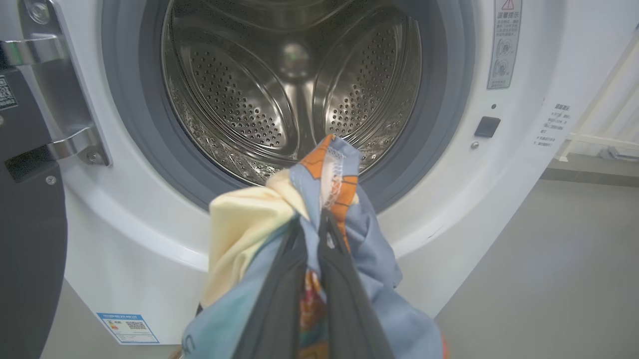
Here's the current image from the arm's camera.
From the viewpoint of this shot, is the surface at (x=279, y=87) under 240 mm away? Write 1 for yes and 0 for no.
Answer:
0
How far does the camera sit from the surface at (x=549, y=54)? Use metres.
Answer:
Depth: 0.209 m.
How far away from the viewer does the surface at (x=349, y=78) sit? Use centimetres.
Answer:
The camera is 52.0 cm from the surface at (x=349, y=78).
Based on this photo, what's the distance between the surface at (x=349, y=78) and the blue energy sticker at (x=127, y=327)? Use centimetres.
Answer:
roughly 59.8 cm
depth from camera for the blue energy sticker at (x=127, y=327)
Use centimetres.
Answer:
38.1 cm, roughly.
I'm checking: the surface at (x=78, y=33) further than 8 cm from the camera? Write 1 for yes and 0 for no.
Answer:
1
